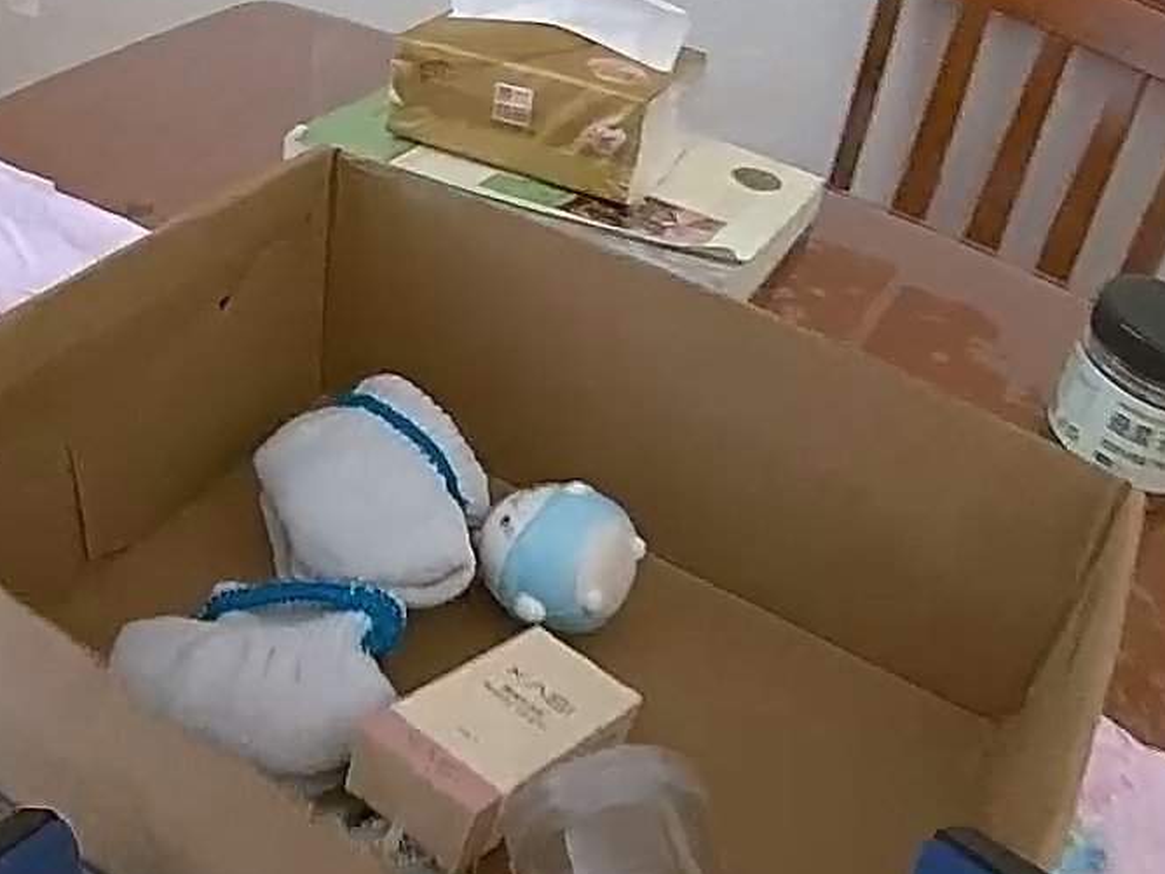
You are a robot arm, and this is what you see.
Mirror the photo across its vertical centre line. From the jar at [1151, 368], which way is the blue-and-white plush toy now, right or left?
right
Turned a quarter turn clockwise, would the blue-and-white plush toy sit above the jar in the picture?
yes
